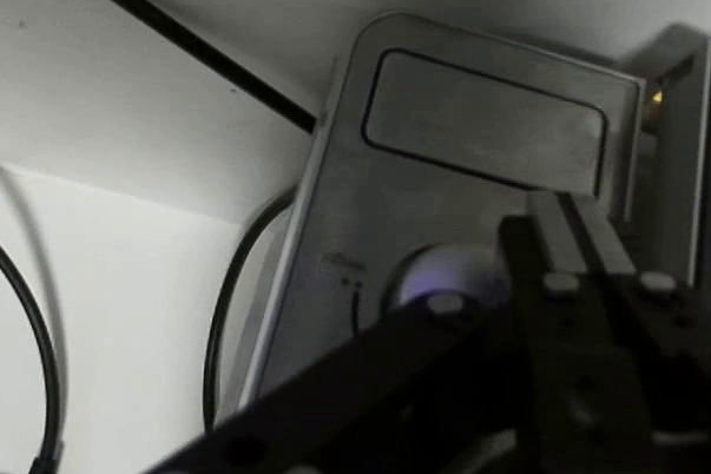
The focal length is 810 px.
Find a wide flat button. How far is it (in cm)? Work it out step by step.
Location: (486, 119)
Opposite edges: (371, 93), (600, 159)
Size in the image = sqrt((600 - 371)^2 + (159 - 93)^2) = 238 px
Real size ≈ 6.0 cm
Distance from the camera = focal length * real size / size in the image = 810 * 6.0 / 238 = 20.4 cm
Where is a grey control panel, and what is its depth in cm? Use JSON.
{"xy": [415, 197], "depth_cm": 19.0}
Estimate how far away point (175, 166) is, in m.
0.414
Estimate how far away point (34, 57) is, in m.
0.320
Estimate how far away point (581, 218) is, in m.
0.155
